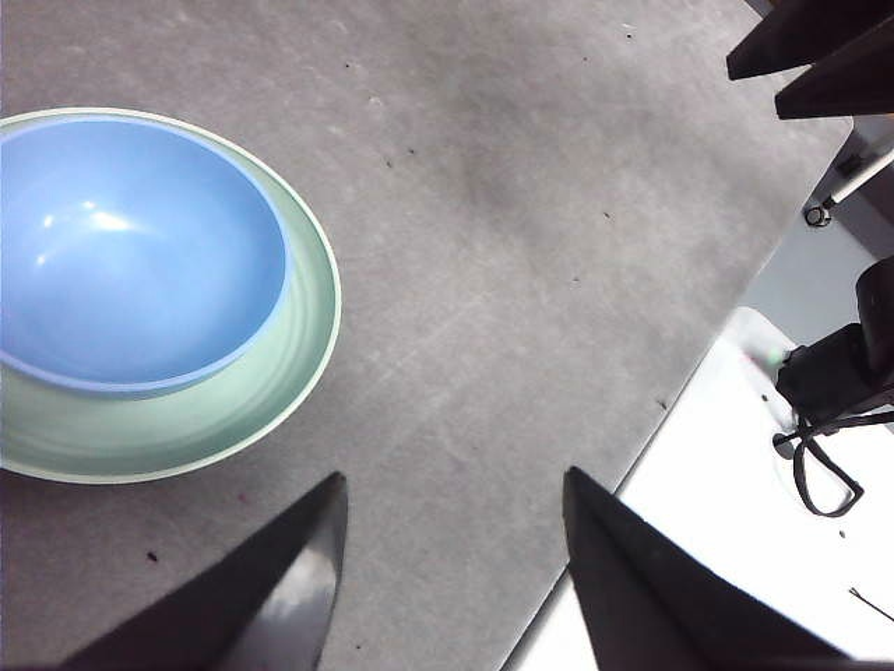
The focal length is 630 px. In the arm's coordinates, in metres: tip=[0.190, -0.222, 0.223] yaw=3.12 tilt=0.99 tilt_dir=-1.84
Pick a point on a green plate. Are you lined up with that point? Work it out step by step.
Green plate: pixel (66, 436)
Where the gripper would land if lowered vertically: (296, 644)
Gap right in the picture ≈ -0.106 m
Gap up in the picture ≈ 0.067 m
Picture right, in the arm's axes = (cos(yaw), sin(yaw)) = (cos(3.12), sin(3.12)) = (-1.000, 0.022)
Picture up, in the arm's axes = (-sin(yaw), cos(yaw)) = (-0.022, -1.000)
Move = gap right · picture right + gap up · picture up = -0.106 · (-1.000, 0.022) + 0.067 · (-0.022, -1.000) = (0.105, -0.069) m
Target = tip + move = (0.190, -0.222) + (0.105, -0.069) = (0.295, -0.291) m
Distance to move = √(0.105² + (-0.069)²) = 0.126 m
Lined up (within 0.02 m)? 0.126 ≥ 0.02, so no
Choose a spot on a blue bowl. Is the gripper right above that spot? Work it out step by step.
Blue bowl: pixel (144, 248)
Where the gripper would land if lowered vertically: (296, 644)
Gap right in the picture ≈ -0.104 m
Gap up in the picture ≈ 0.169 m
Picture right, in the arm's axes = (cos(yaw), sin(yaw)) = (cos(3.12), sin(3.12)) = (-1.000, 0.022)
Picture up, in the arm's axes = (-sin(yaw), cos(yaw)) = (-0.022, -1.000)
Move = gap right · picture right + gap up · picture up = -0.104 · (-1.000, 0.022) + 0.169 · (-0.022, -1.000) = (0.100, -0.171) m
Target = tip + move = (0.190, -0.222) + (0.100, -0.171) = (0.290, -0.393) m
Distance to move = √(0.100² + (-0.171)²) = 0.198 m
Lined up (within 0.02 m)? 0.198 ≥ 0.02, so no
